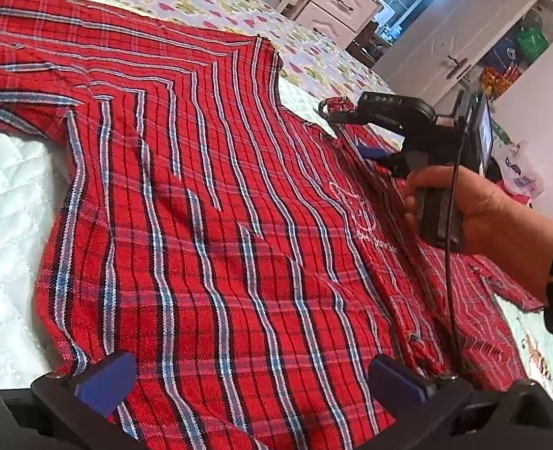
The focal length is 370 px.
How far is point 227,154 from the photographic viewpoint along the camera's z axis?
25.3 centimetres

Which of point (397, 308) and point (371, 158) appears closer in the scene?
point (397, 308)

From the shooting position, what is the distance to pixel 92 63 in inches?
8.90

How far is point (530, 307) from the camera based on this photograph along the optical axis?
0.599m

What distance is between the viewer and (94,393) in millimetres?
85

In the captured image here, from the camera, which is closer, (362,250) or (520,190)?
(362,250)

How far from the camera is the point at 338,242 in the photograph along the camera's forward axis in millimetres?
256

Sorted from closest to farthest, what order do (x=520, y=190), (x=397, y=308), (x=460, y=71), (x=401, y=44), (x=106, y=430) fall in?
(x=106, y=430) < (x=397, y=308) < (x=520, y=190) < (x=460, y=71) < (x=401, y=44)

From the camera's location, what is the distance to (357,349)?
0.184 meters

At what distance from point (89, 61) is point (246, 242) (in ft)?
0.608

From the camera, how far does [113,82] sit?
0.220 metres

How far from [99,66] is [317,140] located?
23.2cm

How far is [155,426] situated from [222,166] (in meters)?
0.170

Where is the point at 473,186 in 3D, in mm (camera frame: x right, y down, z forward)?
(173, -37, 286)

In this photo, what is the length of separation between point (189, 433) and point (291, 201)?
6.96 inches

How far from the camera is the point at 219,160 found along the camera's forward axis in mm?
240

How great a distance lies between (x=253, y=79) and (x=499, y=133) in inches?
75.93

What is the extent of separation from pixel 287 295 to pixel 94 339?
0.101 m

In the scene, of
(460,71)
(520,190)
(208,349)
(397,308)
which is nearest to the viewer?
(208,349)

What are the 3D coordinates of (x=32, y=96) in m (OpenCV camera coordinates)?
(-0.124, -0.071, 0.150)

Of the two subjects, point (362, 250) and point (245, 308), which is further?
point (362, 250)

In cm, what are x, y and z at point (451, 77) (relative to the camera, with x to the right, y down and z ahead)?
(116.5, -99.9, 209.1)

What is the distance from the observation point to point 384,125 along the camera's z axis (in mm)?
354
